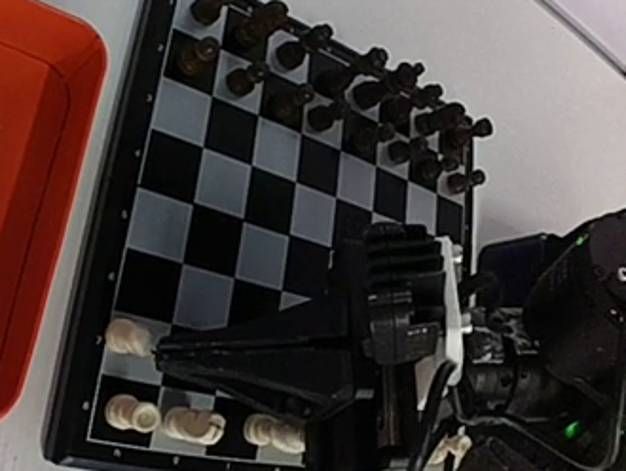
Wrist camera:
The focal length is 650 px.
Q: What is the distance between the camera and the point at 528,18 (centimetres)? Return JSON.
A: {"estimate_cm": 64.5}
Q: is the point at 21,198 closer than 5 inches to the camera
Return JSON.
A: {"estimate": false}
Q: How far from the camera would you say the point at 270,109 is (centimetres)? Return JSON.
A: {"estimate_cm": 37.6}
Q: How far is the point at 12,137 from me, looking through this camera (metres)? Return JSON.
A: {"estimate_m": 0.288}
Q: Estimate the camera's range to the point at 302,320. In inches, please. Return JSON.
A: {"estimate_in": 10.4}
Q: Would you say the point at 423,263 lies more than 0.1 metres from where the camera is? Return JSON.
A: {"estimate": true}
